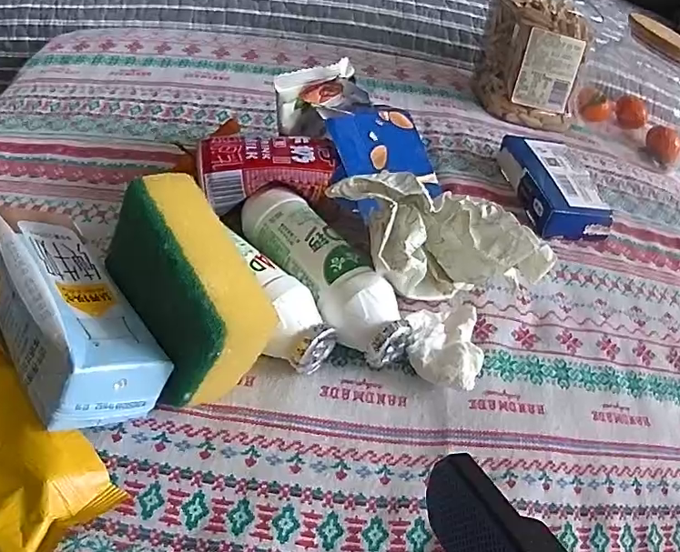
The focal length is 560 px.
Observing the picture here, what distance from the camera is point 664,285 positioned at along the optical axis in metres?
0.356

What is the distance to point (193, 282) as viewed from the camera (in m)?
0.202

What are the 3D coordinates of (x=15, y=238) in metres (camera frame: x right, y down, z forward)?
(-0.142, -0.018, 0.219)

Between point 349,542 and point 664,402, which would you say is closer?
point 349,542

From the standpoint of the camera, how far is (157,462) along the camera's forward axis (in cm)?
20.9

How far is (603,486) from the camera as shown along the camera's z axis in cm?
23.3

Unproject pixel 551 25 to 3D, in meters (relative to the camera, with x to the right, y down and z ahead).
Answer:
(0.191, -0.208, 0.423)

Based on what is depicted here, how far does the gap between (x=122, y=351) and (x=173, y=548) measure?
78mm

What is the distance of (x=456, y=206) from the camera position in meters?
0.264

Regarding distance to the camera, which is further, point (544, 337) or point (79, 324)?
point (544, 337)

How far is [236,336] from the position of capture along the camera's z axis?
0.198 m

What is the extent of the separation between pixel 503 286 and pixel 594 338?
0.209 feet

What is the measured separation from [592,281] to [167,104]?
34.1 centimetres

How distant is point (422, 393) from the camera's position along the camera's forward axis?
0.849 feet

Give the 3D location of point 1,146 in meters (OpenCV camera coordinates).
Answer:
(-0.244, -0.100, 0.352)

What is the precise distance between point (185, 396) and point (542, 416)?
6.63 inches

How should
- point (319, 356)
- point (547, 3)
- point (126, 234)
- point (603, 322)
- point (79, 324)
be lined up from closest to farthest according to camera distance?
point (79, 324), point (126, 234), point (319, 356), point (603, 322), point (547, 3)

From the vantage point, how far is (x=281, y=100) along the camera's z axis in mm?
300

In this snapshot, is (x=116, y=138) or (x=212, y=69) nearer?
(x=116, y=138)

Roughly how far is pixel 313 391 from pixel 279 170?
0.116 meters

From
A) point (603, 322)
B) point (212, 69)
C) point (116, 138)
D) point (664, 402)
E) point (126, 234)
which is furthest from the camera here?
point (212, 69)

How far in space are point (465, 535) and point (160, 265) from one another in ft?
0.516

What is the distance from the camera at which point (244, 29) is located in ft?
1.790
